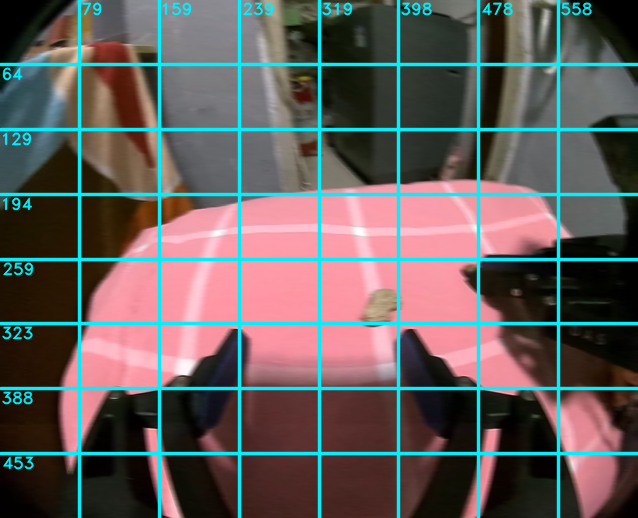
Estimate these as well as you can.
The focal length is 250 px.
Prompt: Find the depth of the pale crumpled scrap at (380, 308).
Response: about 5.1 inches

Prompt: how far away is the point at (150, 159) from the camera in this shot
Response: about 10.5 inches

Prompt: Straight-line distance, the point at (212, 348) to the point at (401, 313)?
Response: about 4.2 inches

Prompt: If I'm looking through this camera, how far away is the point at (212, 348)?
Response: about 4.5 inches

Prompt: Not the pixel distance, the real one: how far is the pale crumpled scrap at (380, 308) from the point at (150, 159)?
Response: about 14.3 inches

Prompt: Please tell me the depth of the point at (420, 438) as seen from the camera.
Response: about 3.4 inches

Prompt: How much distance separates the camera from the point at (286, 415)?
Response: about 3.8 inches

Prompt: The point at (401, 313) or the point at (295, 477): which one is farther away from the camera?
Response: the point at (401, 313)

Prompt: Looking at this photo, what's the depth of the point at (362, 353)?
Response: about 4.7 inches

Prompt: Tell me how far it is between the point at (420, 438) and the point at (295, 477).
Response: about 2.3 inches

